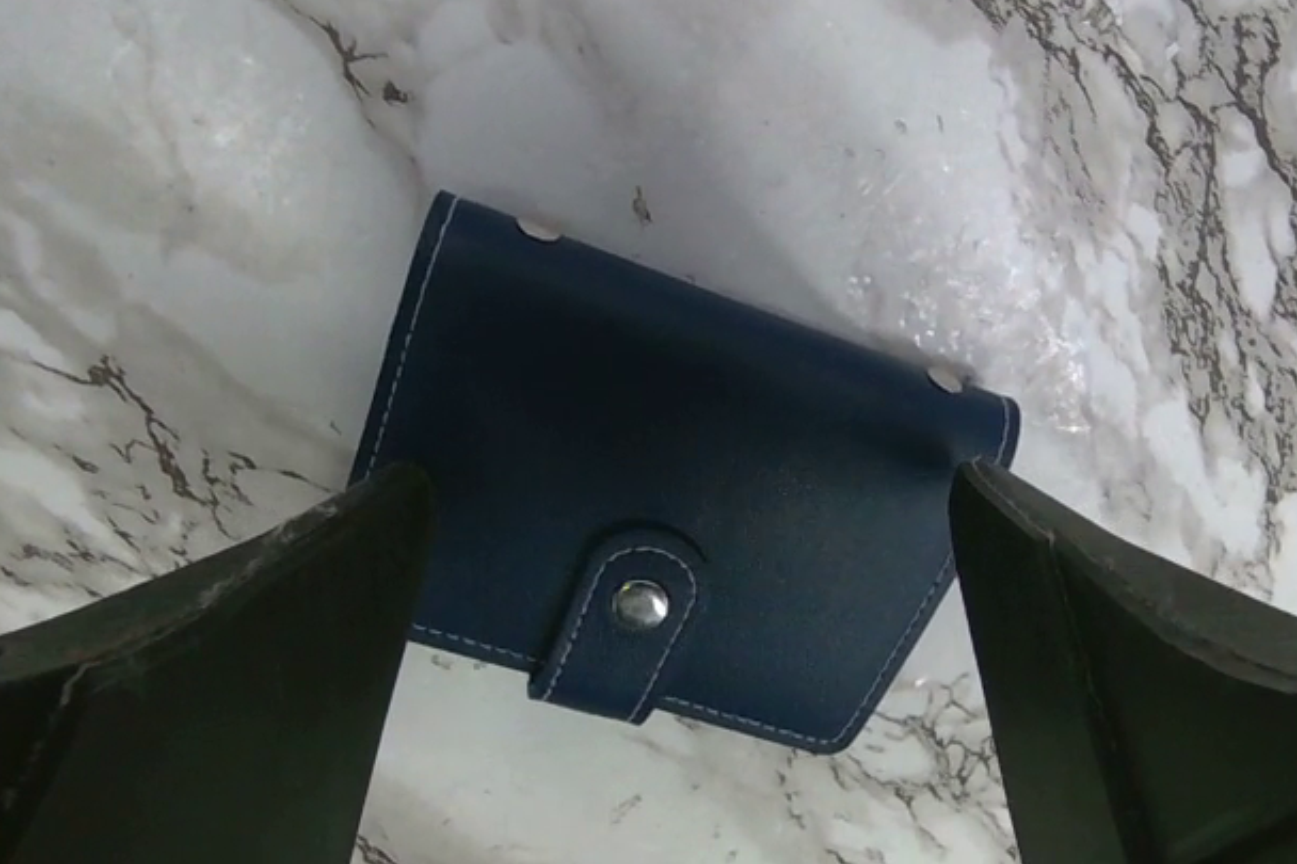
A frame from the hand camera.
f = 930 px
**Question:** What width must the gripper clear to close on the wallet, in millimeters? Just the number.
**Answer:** 103

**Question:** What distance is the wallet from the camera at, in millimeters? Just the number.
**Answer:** 151

